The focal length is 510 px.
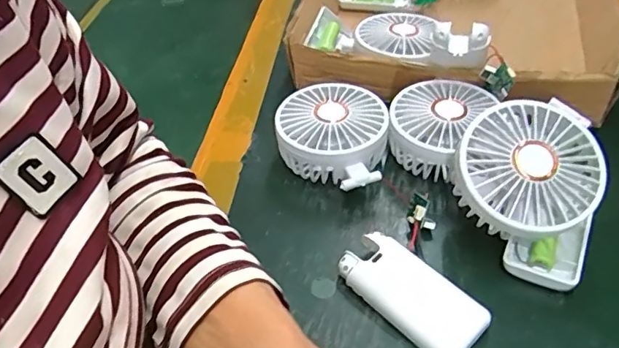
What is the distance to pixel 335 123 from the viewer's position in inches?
15.46

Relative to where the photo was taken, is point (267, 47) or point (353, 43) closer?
point (353, 43)

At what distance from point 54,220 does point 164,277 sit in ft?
0.292

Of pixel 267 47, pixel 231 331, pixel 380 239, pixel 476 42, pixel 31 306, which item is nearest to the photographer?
pixel 31 306

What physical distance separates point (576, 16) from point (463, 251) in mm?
349

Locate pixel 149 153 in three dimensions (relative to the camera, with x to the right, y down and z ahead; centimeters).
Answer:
(-10.3, -1.3, 32.8)

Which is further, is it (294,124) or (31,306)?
(294,124)

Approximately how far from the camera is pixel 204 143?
0.439 metres

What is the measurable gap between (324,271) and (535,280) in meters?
0.133

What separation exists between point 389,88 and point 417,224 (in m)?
0.146

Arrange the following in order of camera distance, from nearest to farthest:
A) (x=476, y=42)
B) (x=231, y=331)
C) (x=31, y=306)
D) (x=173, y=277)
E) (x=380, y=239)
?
(x=31, y=306), (x=231, y=331), (x=173, y=277), (x=380, y=239), (x=476, y=42)

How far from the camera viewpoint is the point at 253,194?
410 millimetres

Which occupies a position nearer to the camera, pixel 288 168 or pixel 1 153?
pixel 1 153

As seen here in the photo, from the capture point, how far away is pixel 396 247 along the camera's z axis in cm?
33.5

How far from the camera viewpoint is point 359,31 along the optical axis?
1.591 feet

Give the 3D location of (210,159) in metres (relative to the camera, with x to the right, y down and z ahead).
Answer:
(-0.083, -0.012, 0.428)

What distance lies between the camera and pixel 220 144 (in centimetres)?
44.4

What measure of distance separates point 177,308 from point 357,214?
160 millimetres

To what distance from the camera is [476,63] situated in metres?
0.413

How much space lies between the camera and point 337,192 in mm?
399

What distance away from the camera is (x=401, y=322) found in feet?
1.004

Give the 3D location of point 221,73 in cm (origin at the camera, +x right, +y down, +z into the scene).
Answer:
(-36.6, -41.7, 212.9)

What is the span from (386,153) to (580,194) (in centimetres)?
15.0
